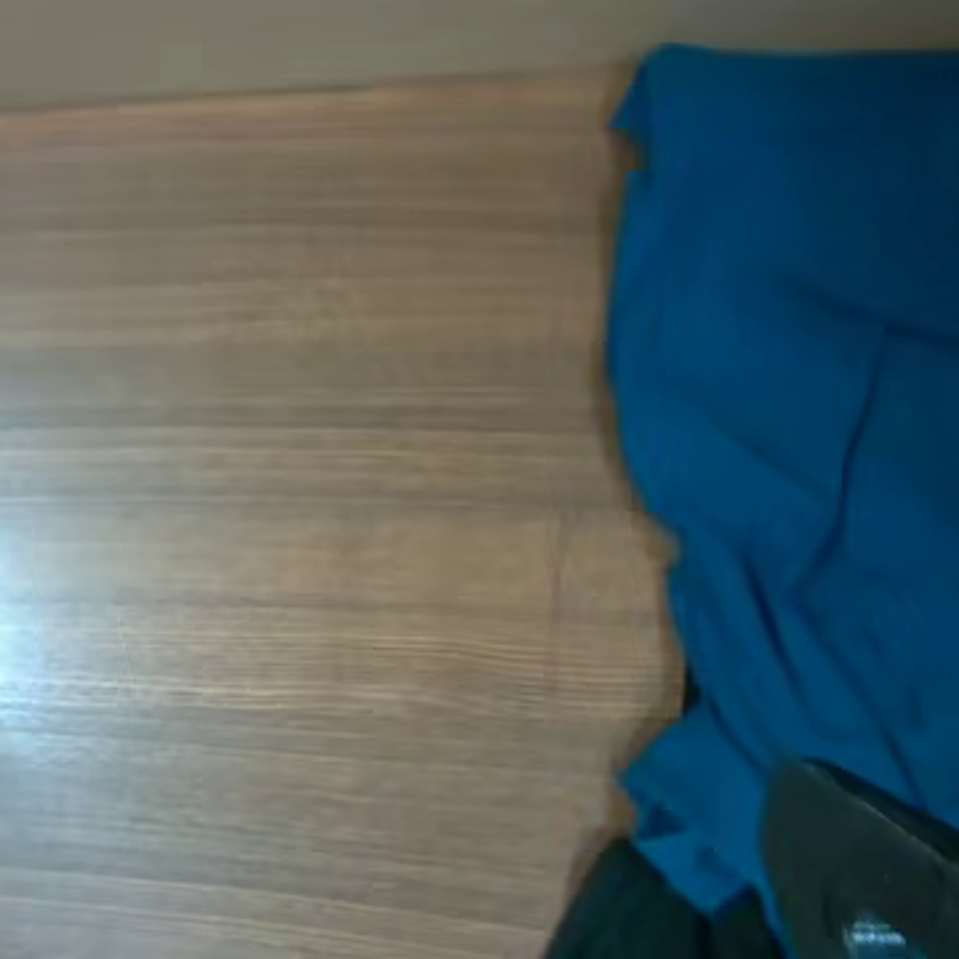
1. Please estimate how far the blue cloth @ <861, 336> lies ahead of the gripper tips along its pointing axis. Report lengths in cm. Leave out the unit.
35.7
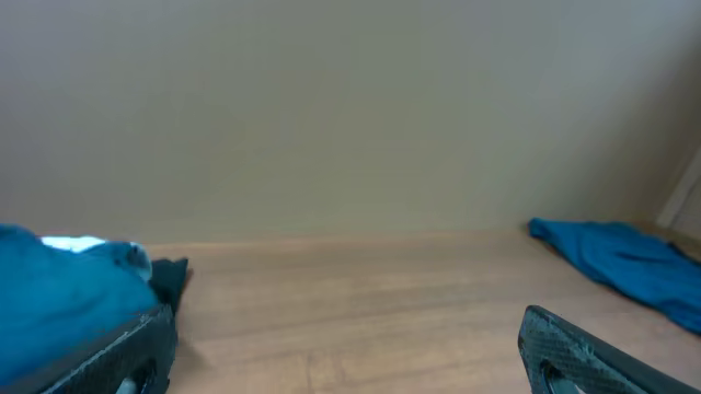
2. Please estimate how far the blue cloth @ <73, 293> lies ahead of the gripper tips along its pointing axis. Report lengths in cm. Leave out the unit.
16.3
